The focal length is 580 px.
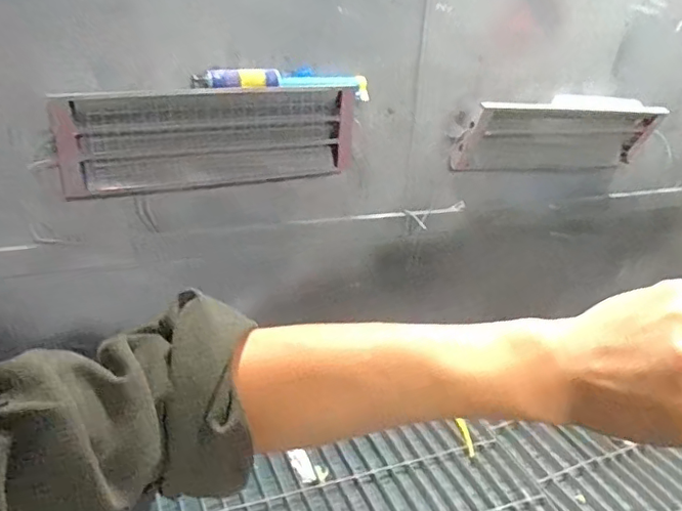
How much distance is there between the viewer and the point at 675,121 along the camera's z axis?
6.406 feet

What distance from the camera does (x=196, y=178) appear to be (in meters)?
1.285

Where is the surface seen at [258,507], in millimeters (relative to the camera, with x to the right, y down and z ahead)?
(-178, 543, 1260)

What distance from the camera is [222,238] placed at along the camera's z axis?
54.97 inches

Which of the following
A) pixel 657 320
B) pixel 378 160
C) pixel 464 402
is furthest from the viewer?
pixel 378 160

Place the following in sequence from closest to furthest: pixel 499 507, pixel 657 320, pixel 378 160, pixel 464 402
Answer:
pixel 657 320 < pixel 464 402 < pixel 499 507 < pixel 378 160

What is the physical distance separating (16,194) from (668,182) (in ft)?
6.427

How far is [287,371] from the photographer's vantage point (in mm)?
329

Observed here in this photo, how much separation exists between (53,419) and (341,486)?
115.7cm

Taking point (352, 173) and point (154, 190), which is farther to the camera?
point (352, 173)

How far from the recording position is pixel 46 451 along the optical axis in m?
0.264

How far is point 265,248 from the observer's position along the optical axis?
146.0 centimetres

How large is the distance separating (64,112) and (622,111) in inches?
56.00

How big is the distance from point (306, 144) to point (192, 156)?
260 mm

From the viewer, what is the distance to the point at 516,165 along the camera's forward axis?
1667mm

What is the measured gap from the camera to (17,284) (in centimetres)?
124.9

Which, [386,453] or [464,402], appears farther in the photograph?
[386,453]

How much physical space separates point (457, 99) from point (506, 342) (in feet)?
4.190

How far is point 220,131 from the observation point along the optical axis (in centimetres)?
124.3

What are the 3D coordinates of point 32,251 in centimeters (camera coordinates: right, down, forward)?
(-65.8, -0.9, 124.5)

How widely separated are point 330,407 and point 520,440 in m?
1.311

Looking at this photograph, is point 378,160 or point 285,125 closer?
point 285,125

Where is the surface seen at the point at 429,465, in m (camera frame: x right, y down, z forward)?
(0.214, 0.507, 1.410)
